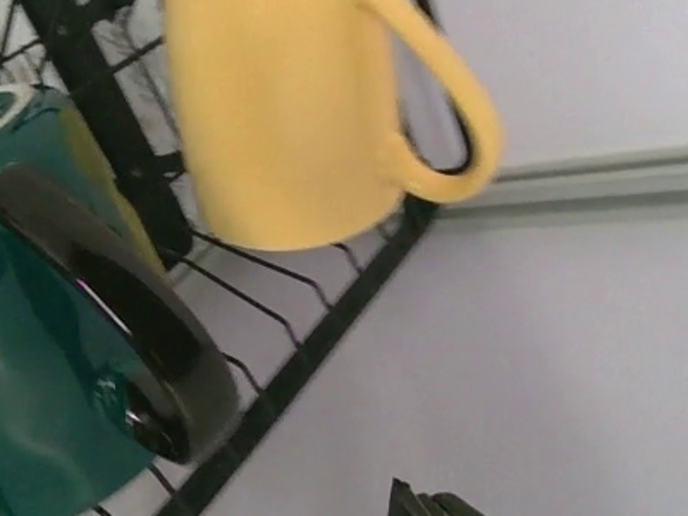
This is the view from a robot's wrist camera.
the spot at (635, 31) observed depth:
42 cm
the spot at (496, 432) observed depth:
36 cm
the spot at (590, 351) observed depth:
38 cm
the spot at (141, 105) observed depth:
52 cm
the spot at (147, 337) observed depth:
13 cm
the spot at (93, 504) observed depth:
17 cm
